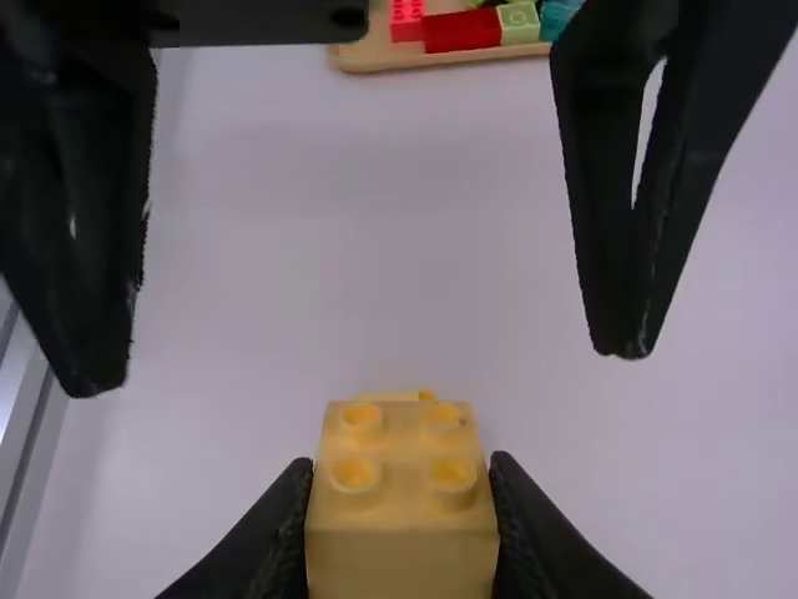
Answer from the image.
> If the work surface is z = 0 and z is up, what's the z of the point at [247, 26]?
about 8.8in
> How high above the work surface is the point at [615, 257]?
about 8.2in
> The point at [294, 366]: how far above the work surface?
about 0.0in
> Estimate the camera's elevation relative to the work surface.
about 11.5in
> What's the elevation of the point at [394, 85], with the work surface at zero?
about 0.0in
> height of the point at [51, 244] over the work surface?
about 9.2in
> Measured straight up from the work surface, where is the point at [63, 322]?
about 9.0in
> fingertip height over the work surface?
about 7.5in
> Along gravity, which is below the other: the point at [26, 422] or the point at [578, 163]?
the point at [26, 422]
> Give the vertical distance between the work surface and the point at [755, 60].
about 9.5in
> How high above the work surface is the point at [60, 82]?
about 9.1in
